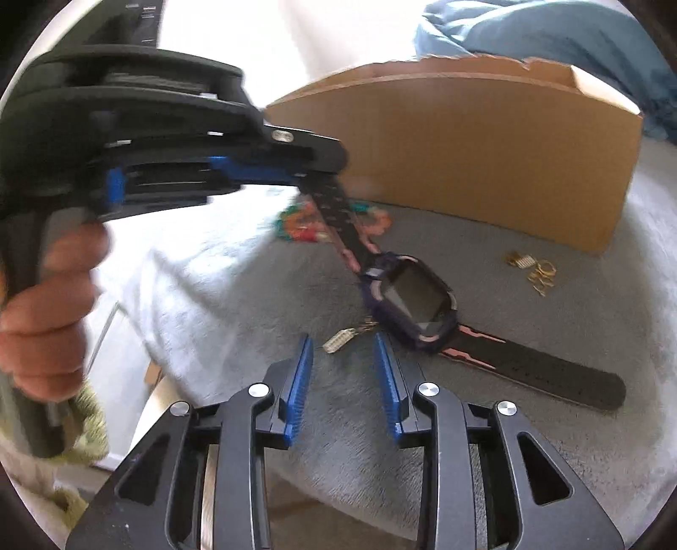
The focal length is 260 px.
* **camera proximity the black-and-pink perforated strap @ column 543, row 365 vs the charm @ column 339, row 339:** black-and-pink perforated strap
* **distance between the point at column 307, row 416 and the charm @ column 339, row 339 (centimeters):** 4.9
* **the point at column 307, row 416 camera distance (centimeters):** 13.0
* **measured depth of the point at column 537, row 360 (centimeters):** 10.6
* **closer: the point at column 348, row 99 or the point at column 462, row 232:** point at column 348, row 99
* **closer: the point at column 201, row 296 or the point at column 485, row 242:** point at column 485, row 242
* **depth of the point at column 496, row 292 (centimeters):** 14.3
